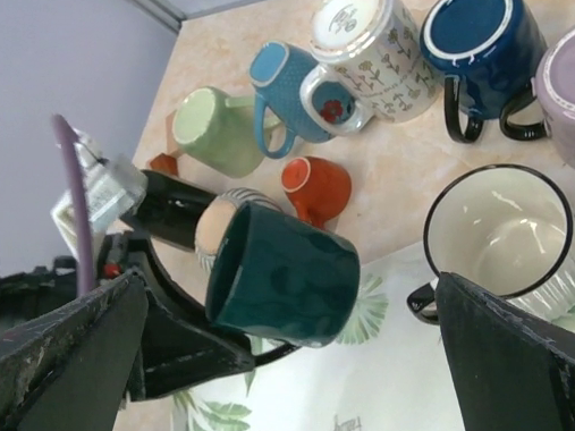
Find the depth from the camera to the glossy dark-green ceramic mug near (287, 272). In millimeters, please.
308 millimeters
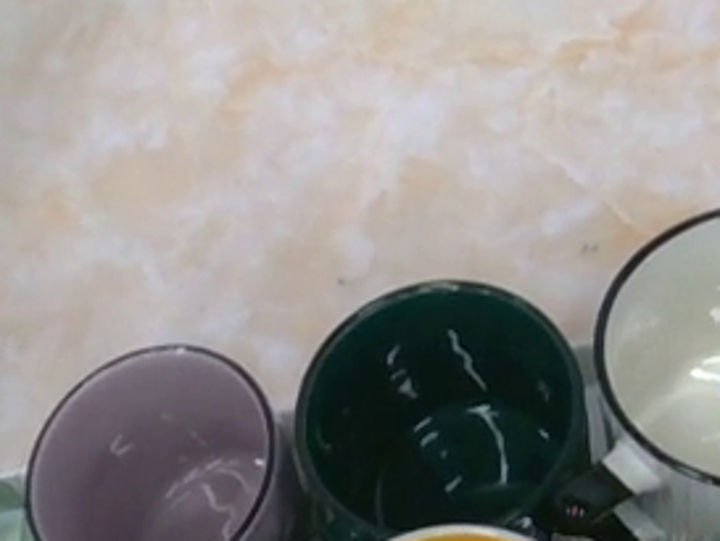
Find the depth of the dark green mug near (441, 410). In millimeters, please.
424 millimeters
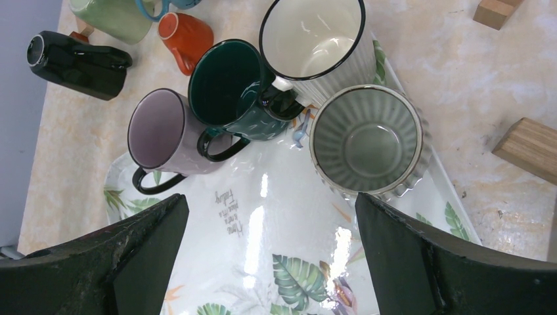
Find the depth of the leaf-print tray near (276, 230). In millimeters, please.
323 millimeters
